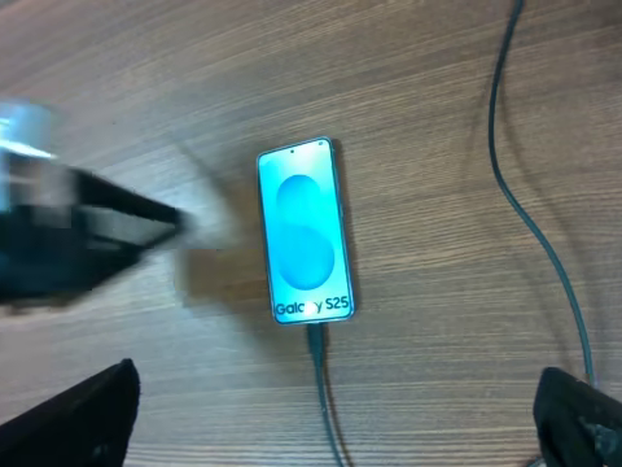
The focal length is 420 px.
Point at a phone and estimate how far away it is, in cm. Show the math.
Pixel: (302, 206)
Edges: (293, 146), (315, 322)
Size in the image = √((315 - 293)² + (322 - 146)²) = 177 px
Real size ≈ 14.5 cm
Depth = focal length · real size / size in the image = 420 · 14.5 / 177 = 34.4 cm
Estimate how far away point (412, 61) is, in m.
0.33
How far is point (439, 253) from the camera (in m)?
0.31
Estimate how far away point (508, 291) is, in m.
0.30
